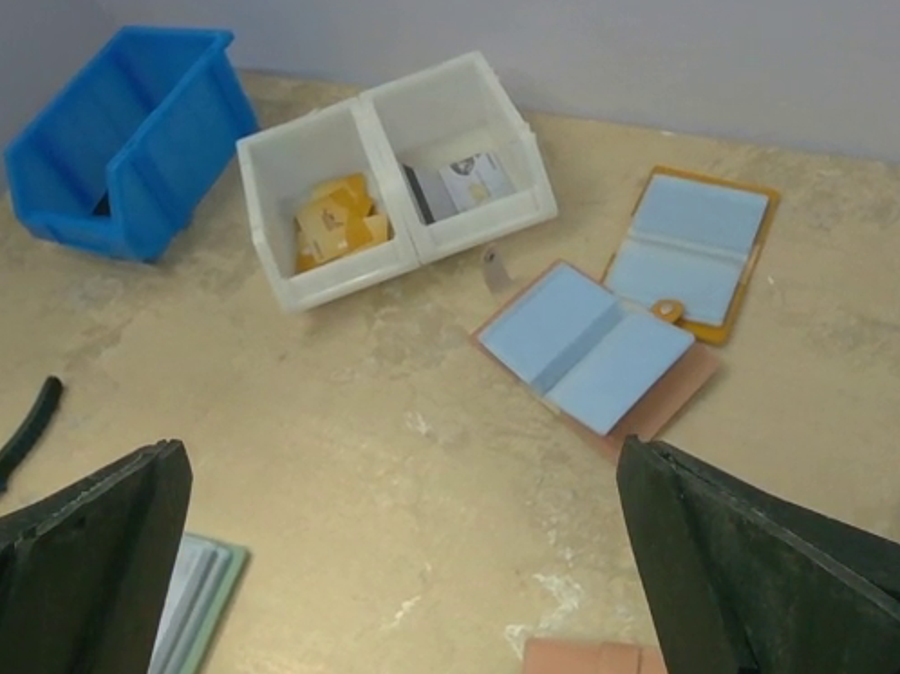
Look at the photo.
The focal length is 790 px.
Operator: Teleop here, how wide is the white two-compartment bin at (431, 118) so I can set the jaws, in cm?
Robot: 24.4
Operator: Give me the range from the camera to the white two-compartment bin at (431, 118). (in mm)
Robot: 754
